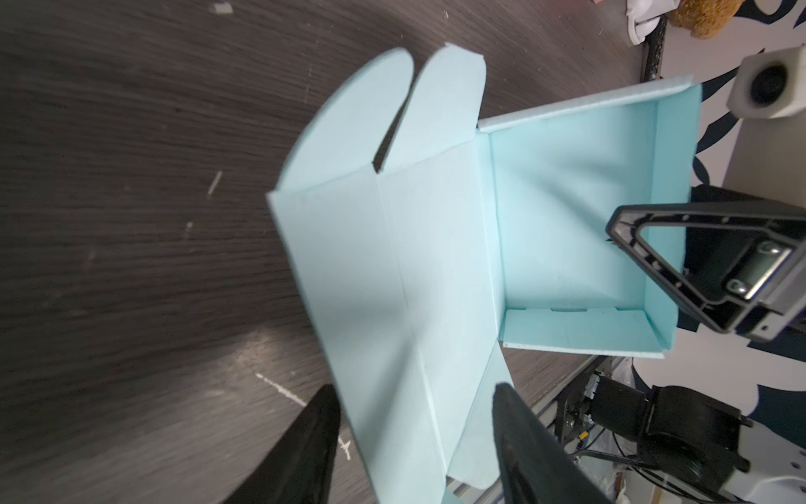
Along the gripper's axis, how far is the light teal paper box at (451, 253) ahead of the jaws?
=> Around 7.5cm forward.
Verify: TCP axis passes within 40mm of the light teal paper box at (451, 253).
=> Yes
